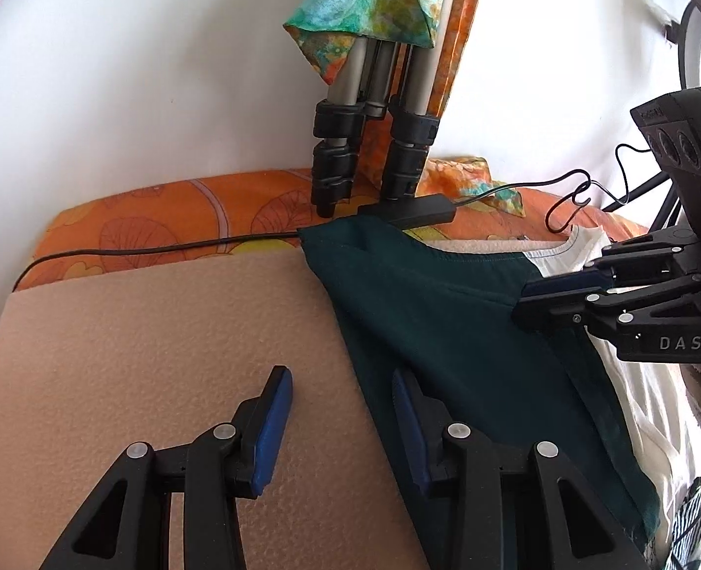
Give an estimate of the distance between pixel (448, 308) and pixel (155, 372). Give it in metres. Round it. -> roughly 0.15 metres
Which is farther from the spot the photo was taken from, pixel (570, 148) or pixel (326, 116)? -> Probably pixel (570, 148).
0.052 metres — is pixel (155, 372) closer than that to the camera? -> no
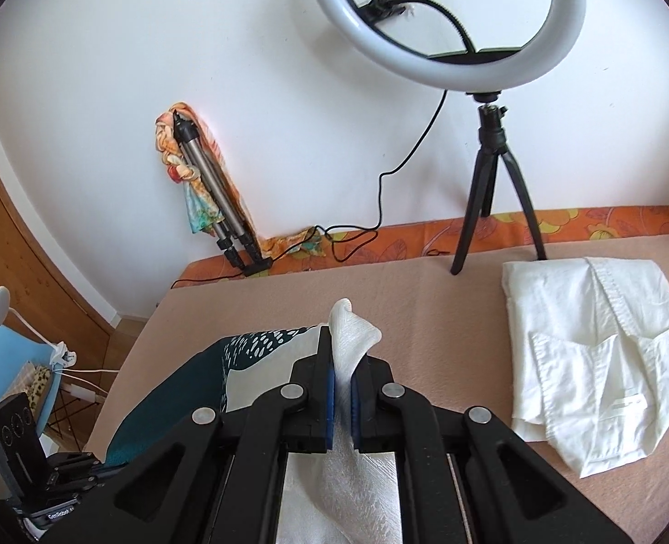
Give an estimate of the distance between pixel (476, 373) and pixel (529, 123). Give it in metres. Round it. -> roughly 0.33 metres
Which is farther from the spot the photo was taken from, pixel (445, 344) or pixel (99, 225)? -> Probably pixel (99, 225).
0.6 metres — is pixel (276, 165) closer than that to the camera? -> yes
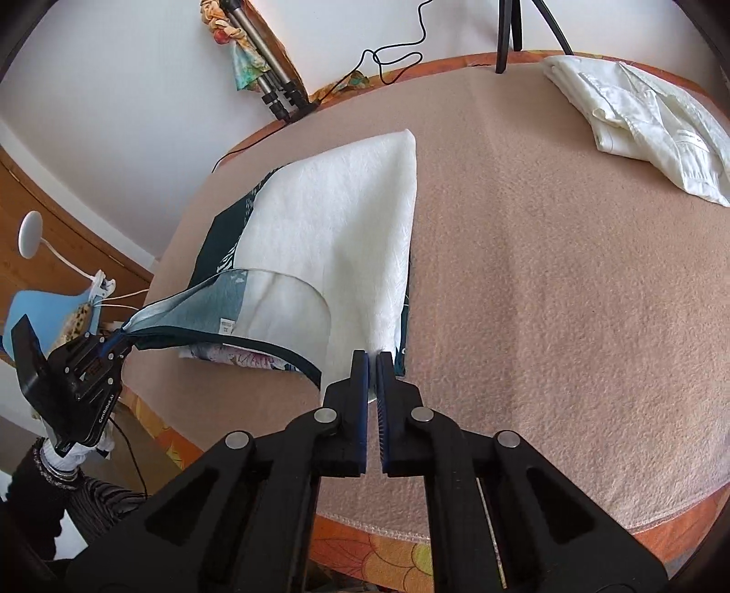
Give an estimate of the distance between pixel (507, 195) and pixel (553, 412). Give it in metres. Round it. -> roughly 0.15 metres
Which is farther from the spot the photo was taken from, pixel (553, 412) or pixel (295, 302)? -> Probably pixel (295, 302).
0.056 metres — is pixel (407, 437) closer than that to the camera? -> no
